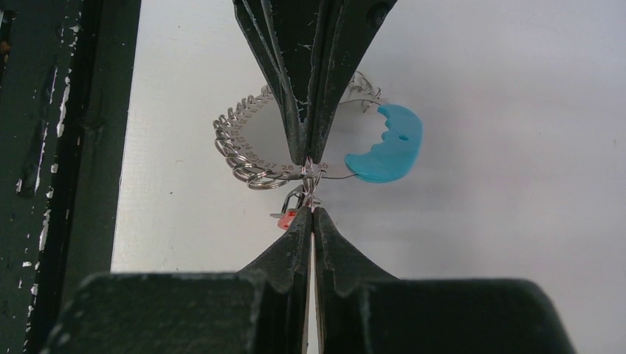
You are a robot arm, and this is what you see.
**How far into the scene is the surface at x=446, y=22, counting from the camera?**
About 13.9 in

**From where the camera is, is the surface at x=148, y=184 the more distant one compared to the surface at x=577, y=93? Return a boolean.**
False

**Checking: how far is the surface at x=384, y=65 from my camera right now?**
About 12.5 in

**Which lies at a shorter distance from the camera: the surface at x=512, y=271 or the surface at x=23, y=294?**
The surface at x=23, y=294

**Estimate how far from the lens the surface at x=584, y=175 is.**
About 13.9 in

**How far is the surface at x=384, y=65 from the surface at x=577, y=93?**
About 10.1 in

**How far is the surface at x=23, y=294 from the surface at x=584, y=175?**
About 20.4 in

